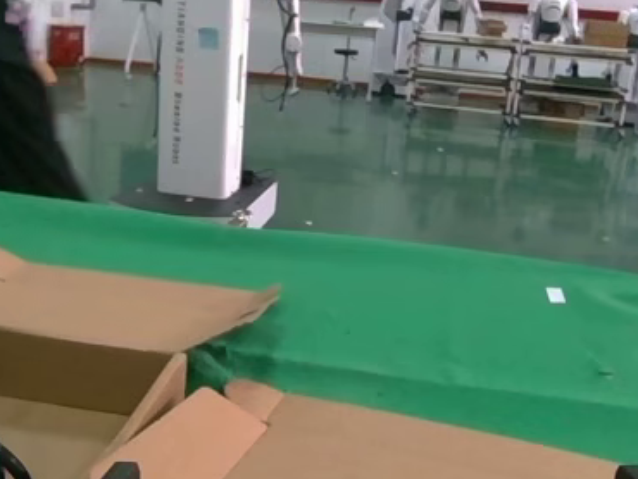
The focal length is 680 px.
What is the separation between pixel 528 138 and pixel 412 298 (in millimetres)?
5135

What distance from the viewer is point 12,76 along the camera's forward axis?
124.2 cm

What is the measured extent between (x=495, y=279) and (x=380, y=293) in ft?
0.45

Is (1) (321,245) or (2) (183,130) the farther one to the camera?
(2) (183,130)

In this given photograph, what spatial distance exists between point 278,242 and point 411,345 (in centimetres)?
26.2

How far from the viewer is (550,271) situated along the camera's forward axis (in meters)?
0.76

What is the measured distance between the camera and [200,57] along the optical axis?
8.138 ft

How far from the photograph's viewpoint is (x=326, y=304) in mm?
655

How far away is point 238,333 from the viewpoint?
582mm

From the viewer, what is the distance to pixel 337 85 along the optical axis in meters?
6.60

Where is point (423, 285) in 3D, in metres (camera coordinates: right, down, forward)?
(0.109, 0.047, 0.708)

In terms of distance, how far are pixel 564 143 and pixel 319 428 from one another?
5437 mm

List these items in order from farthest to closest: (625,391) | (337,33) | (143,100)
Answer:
(337,33)
(143,100)
(625,391)

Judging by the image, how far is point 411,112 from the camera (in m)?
6.05

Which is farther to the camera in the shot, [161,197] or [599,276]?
[161,197]

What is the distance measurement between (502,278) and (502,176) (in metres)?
3.82

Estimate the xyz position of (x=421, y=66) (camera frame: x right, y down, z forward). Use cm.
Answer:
(94.6, -160.1, 614.8)

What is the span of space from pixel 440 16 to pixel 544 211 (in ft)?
9.61

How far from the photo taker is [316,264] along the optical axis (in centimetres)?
74.7

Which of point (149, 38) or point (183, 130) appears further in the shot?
point (149, 38)

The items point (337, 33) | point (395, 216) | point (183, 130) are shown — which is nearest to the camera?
point (183, 130)

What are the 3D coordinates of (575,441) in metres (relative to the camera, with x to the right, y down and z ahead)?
(0.175, 0.138, 0.467)

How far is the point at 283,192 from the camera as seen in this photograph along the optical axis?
3845 millimetres
